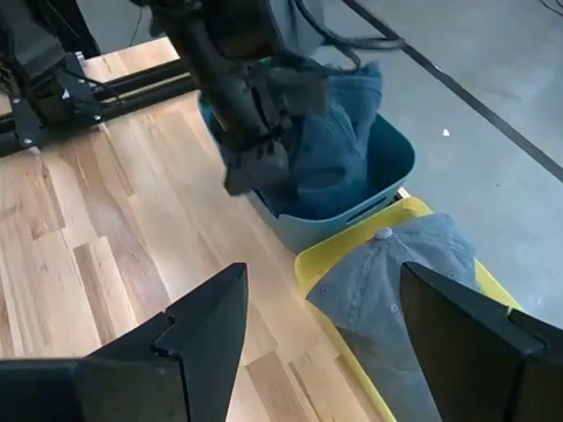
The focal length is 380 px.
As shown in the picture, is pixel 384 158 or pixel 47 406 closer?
pixel 47 406

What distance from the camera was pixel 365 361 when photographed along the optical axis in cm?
36.1

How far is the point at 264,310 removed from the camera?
18.24 inches

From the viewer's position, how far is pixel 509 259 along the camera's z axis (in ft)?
4.63

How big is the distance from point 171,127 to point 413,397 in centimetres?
52.6

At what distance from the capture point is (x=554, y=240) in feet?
4.78

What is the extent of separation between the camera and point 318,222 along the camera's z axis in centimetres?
39.6

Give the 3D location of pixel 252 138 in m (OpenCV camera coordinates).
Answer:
(-0.026, -0.068, 0.358)

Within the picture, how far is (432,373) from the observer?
8.6cm

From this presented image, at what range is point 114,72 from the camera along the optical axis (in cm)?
71.9

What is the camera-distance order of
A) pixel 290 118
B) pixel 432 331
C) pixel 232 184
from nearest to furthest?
pixel 432 331
pixel 232 184
pixel 290 118

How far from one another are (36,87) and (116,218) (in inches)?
9.01

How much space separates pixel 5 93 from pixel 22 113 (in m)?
0.12

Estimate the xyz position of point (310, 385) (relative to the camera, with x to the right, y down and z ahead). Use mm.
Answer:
(32, 191, 415)

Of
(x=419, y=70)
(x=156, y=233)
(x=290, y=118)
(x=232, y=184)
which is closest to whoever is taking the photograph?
(x=232, y=184)

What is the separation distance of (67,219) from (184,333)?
1.819 ft

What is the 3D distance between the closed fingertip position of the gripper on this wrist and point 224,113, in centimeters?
26.4

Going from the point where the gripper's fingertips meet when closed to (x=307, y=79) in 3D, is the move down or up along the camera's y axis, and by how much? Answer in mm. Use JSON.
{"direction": "up", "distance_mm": 137}

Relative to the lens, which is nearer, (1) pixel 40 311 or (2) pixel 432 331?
(2) pixel 432 331

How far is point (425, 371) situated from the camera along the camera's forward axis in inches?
3.52

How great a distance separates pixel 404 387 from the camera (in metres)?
0.37

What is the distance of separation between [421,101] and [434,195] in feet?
1.99

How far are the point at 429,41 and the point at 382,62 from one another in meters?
0.39

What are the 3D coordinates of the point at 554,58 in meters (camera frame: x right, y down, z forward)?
(1.590, -0.893, 2.134)

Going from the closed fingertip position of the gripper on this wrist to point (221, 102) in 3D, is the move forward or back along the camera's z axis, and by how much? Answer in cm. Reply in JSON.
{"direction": "forward", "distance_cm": 22.5}

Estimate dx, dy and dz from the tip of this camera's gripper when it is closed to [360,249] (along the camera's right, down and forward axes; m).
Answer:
(0.062, 0.018, 0.255)

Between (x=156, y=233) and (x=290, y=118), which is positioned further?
(x=156, y=233)
